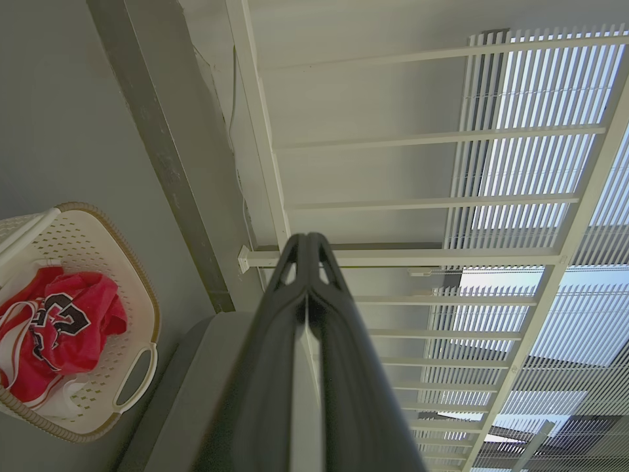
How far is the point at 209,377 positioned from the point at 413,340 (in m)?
0.889

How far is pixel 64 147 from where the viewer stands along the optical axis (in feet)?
1.613

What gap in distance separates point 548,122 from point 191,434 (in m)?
1.070

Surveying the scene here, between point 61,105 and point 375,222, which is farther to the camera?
point 375,222

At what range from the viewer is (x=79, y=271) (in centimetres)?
45.8

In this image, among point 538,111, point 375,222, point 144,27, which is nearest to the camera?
point 144,27

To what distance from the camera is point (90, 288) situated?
16.93 inches

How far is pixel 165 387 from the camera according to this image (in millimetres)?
672

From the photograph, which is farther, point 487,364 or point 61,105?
point 487,364

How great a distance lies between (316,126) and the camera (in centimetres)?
102.2

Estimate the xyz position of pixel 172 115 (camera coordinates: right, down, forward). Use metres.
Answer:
(-0.316, -0.269, 0.685)

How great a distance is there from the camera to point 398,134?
101.9 cm

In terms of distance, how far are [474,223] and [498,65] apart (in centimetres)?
43.5

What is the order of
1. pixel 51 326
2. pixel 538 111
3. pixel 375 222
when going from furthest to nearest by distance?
pixel 375 222 → pixel 538 111 → pixel 51 326

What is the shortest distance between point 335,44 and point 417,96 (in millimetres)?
284

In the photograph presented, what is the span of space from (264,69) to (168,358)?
722 mm

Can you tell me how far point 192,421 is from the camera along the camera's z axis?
0.589 metres

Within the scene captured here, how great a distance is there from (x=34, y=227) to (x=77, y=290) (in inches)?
5.81

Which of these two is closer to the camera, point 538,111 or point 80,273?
point 80,273

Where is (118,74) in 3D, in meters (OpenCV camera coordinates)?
(-0.392, -0.325, 0.601)

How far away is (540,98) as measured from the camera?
79.3 cm

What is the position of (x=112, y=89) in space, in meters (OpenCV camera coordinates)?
(-0.401, -0.291, 0.594)

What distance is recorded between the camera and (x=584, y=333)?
4.215 ft
